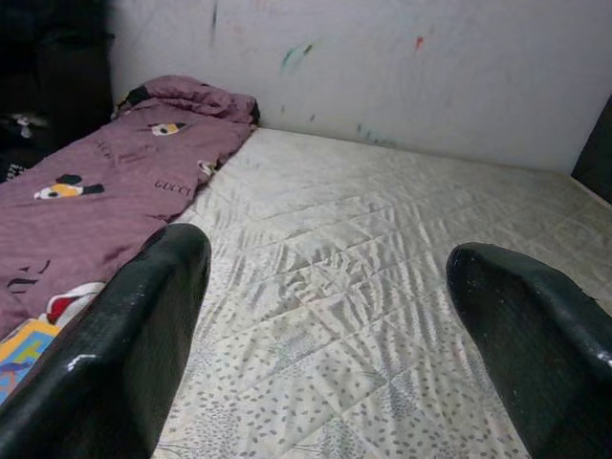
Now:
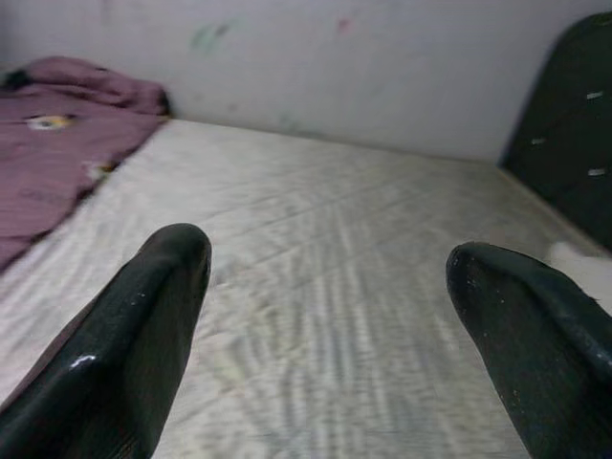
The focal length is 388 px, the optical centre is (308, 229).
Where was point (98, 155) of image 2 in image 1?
[207, 156]
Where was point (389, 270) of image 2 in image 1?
hidden
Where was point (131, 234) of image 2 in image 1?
[242, 219]
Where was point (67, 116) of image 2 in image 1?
[179, 124]
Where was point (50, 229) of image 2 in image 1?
[181, 212]
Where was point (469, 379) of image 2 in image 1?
hidden
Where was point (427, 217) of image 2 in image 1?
[499, 219]
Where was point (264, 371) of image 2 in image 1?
[363, 329]
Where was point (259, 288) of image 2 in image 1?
[352, 267]
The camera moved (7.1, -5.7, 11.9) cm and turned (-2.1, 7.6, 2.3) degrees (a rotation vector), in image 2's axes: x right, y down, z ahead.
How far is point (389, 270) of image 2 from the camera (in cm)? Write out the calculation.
Same point in image 1: hidden, so can't triangulate
Depth: about 78.4 cm
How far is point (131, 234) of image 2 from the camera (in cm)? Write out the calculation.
Same point in image 1: (242, 219)
Lens distortion: small
Without the rotation = (242, 219) rotated by (2.1, -7.6, -2.3) degrees = (187, 208)
Disparity in x = 187 - 131 = 56 px
Pixels from centre = 187 - 308 = -121 px
Depth = (focal length * move right - pixels from centre * move ahead) / disparity = (388 * 7.1 - (-121) * 11.9) / 56 = (2754.8 - (-1439.9)) / 56 = 4194.7 / 56 = 74.9 cm
